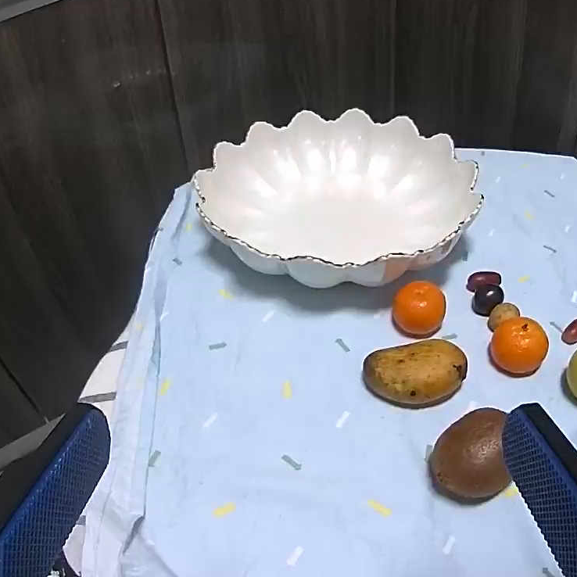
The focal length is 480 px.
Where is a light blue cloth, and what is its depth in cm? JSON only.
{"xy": [312, 521], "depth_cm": 27.5}
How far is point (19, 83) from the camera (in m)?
0.475
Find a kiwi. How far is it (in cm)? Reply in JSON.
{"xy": [471, 453], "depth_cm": 26.2}
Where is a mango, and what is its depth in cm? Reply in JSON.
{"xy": [413, 373], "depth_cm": 32.7}
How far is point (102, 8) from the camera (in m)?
0.492
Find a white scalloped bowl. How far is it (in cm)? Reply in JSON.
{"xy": [339, 209], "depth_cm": 52.7}
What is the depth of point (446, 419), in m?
0.328
